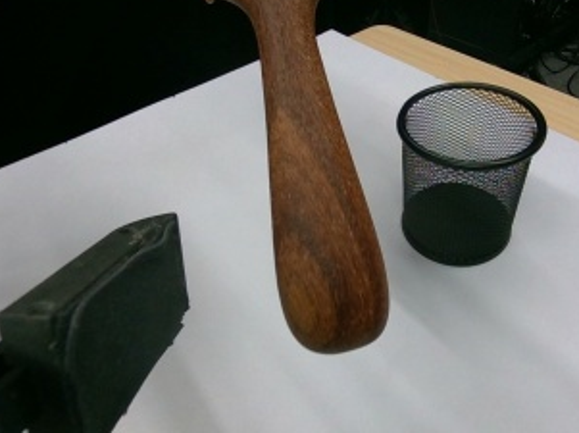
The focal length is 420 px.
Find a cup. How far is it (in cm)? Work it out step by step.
Position in the image: (474, 127)
Edges: (472, 83), (472, 264)
Size in pixels = 264 − 83 = 181 px
Real size ≈ 12.6 cm
Distance = focal length × real size ÷ size in pixels = 420 × 12.6 ÷ 181 = 29.2 cm
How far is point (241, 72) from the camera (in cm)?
53.3
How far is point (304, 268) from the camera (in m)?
0.108
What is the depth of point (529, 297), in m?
0.277
